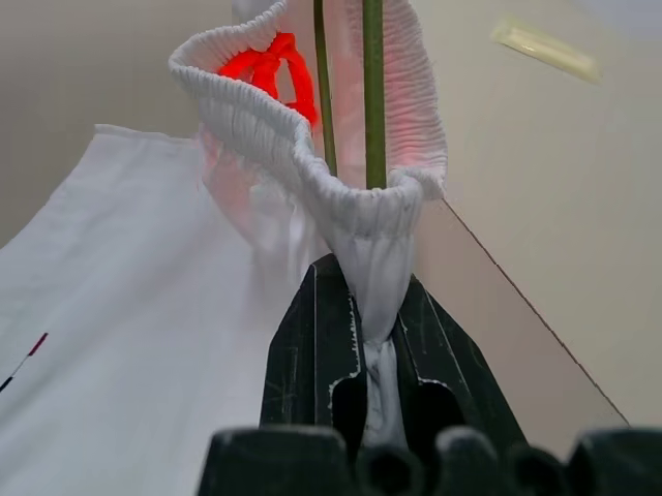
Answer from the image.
> How much greater is the camera distance to the surface at x=134, y=313 than to the surface at x=449, y=355, in meters? Just the number.
0.160
> Which sits further from the lens, the surface at x=169, y=209 or the surface at x=368, y=213?
surface at x=169, y=209
> Camera-to-surface at x=503, y=79 range, in meters? Just the number.
0.432
> Could you estimate how far the surface at x=324, y=64 is from the camera, in meters? Just the number.
0.126
